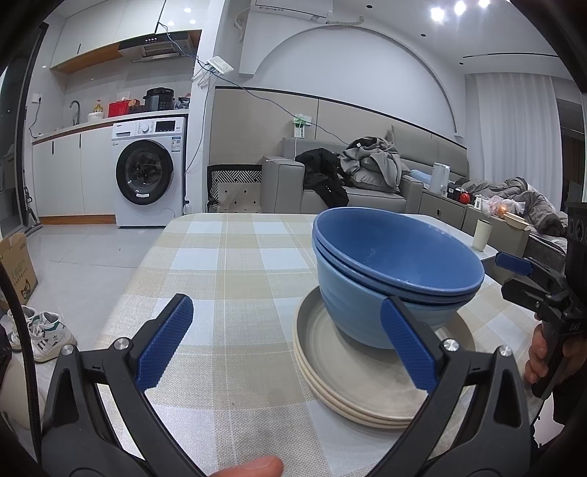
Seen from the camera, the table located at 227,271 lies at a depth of 0.4 m.
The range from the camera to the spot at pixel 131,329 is 0.2 m.
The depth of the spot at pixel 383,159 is 2.3 m.
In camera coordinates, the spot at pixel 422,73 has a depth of 2.6 m.
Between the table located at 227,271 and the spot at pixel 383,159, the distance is 2.5 m.
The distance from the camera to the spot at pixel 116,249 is 1.5 m.
